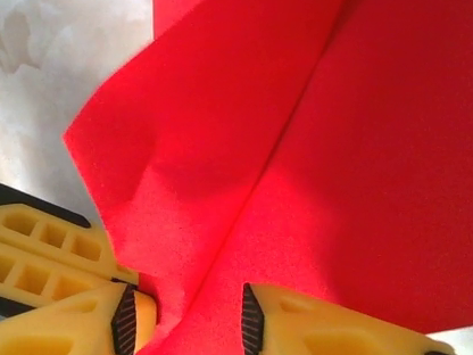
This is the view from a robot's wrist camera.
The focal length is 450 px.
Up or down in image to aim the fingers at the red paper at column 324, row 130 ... Up
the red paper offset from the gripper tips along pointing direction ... 2.5 centimetres
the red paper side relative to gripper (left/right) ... Right
